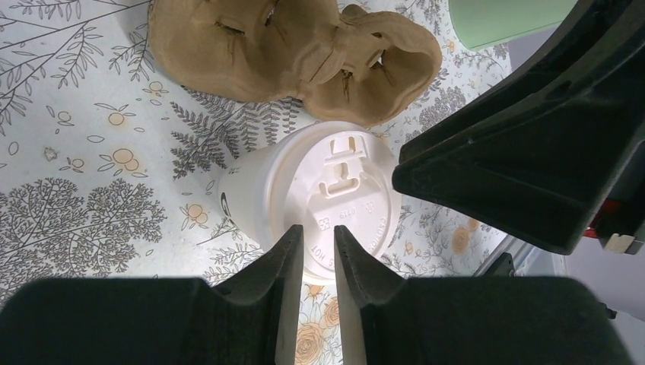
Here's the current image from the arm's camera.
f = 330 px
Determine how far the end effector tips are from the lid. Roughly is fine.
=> 3 centimeters
